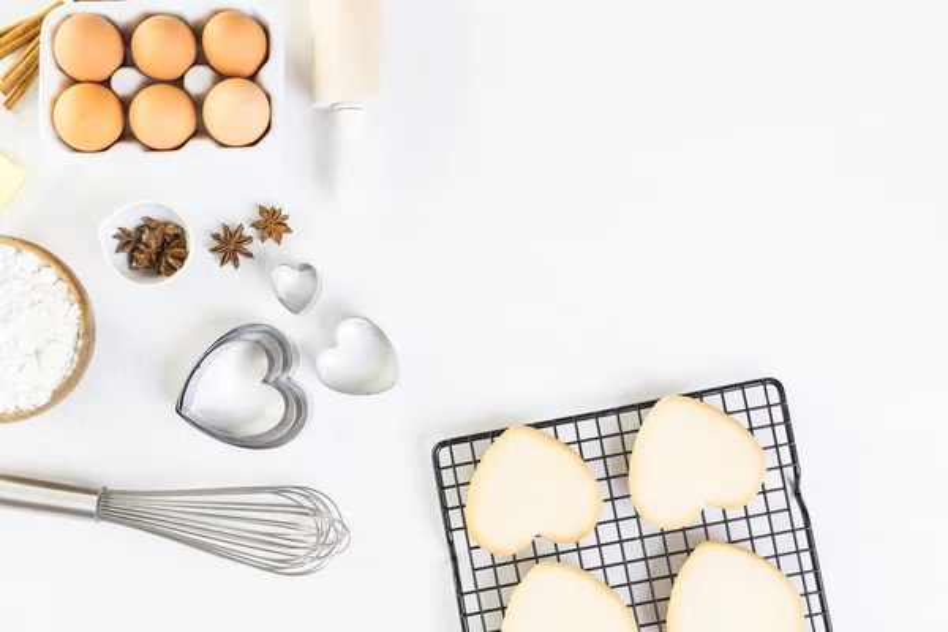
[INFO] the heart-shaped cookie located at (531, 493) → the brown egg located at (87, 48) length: 38.5 cm
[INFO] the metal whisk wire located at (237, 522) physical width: 4.9 cm
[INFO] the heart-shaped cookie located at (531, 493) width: 8.4 cm
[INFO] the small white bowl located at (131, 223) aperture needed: 5.7 cm
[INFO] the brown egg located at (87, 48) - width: 4.2 cm
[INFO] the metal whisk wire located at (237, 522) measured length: 16.6 cm
